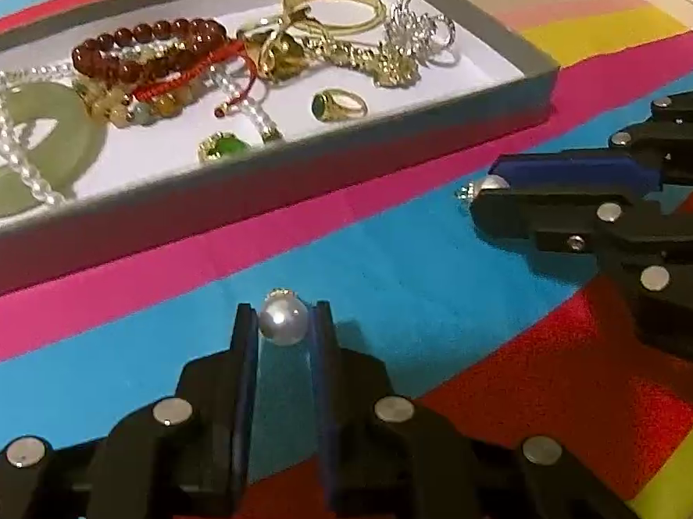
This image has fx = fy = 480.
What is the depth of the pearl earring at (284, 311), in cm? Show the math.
Real size ≈ 1.6 cm
Opposite edges: (284, 288), (284, 346)
Size in the image = 346 - 288 = 58 px
Distance from the camera = focal length × real size / size in the image = 480 × 1.6 / 58 = 13.2 cm
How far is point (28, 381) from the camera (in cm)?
13.1
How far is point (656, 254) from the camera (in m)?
0.092
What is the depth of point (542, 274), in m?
0.152
